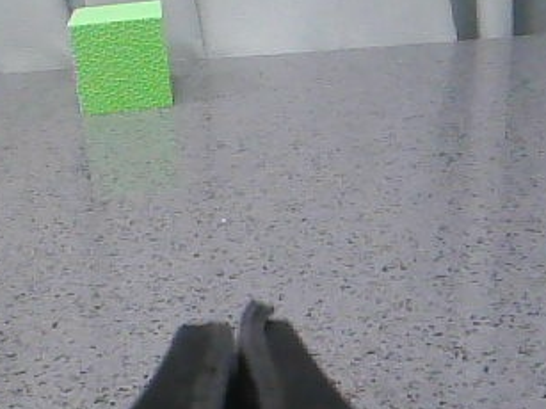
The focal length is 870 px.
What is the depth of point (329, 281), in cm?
33.6
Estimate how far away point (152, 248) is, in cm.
37.8
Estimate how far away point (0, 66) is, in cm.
71.1
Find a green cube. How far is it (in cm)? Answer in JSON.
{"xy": [118, 38], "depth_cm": 55.6}
